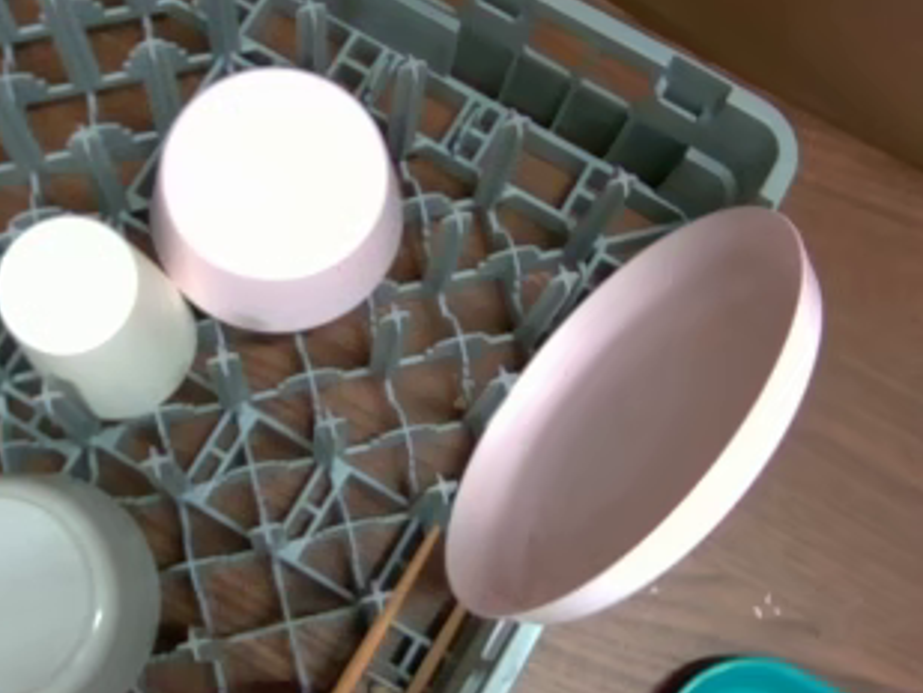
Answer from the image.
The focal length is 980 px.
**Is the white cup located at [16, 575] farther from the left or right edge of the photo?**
Right.

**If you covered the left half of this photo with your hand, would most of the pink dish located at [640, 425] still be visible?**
Yes.

